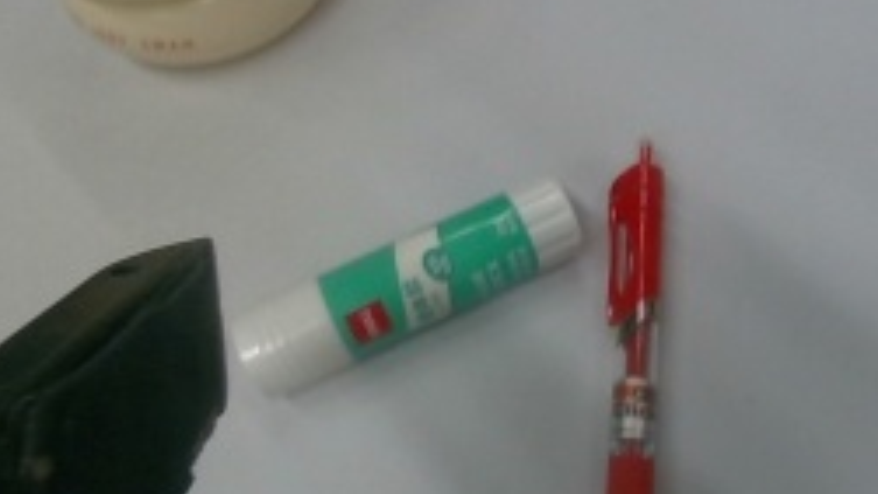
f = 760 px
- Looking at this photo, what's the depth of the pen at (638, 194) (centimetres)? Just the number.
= 22.5
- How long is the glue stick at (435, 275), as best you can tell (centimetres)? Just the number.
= 9.4
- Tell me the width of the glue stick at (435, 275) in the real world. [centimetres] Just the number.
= 2.3
